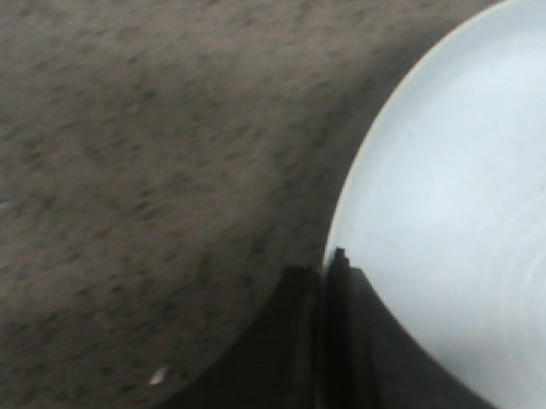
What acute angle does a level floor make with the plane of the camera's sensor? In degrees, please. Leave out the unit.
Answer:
12
